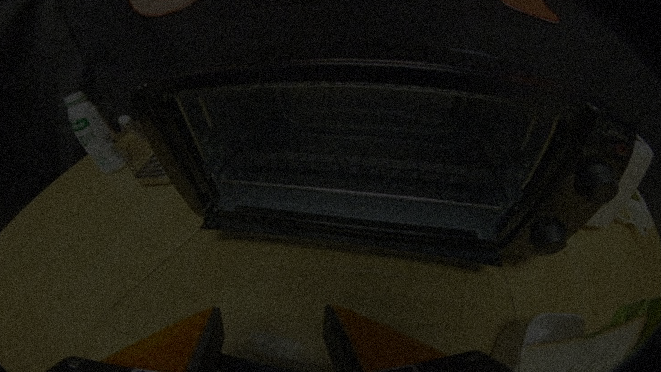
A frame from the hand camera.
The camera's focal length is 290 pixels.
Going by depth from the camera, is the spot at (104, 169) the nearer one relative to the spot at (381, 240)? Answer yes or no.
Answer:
No.
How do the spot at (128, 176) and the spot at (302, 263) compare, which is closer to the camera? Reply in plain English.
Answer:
Between the spot at (128, 176) and the spot at (302, 263), the one more in the foreground is the spot at (302, 263).
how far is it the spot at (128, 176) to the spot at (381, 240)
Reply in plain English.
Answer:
The spot at (128, 176) and the spot at (381, 240) are 18.2 inches apart.
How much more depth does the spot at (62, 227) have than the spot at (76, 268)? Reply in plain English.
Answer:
The depth of the spot at (62, 227) exceeds that of the spot at (76, 268) by 2.8 inches.
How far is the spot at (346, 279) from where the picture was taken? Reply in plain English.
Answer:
As far as I can tell, the spot at (346, 279) is 9.9 inches from the camera.
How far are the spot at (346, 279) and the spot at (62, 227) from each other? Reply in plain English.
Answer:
The distance from the spot at (346, 279) to the spot at (62, 227) is 18.1 inches.
